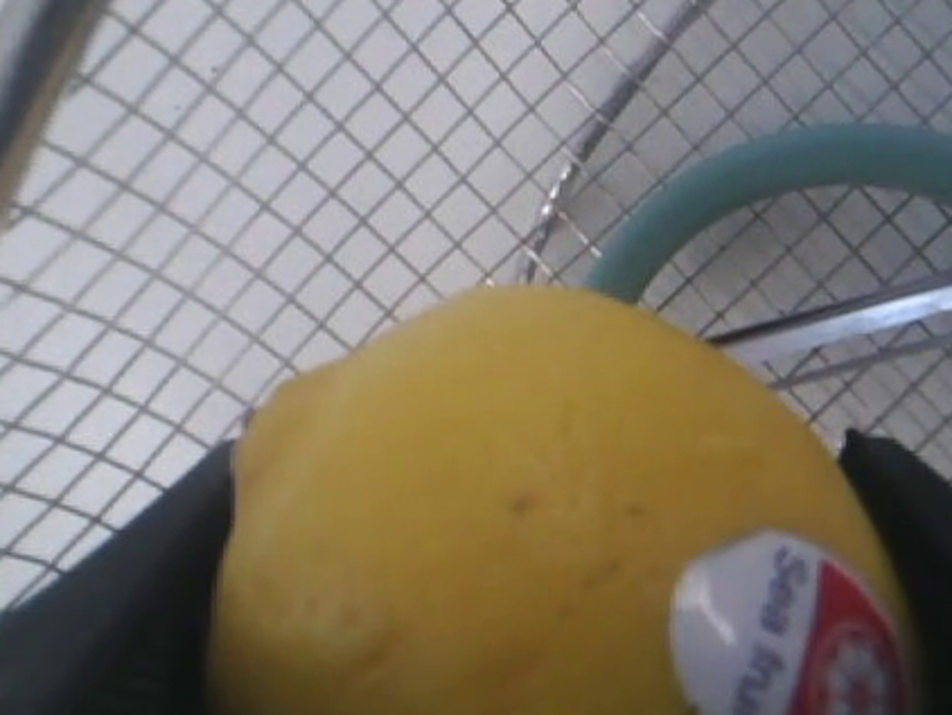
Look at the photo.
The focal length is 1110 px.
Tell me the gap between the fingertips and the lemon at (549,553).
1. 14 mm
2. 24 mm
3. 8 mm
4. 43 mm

4

